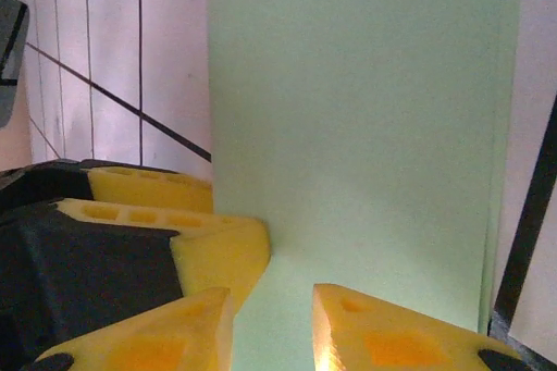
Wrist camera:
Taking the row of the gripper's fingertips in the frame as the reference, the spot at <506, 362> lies below it.
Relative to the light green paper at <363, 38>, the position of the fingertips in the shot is lower.
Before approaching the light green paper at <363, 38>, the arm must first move 0.9 inches to the right and 1.9 inches up.
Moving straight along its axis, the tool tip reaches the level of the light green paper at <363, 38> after 1.6 inches.
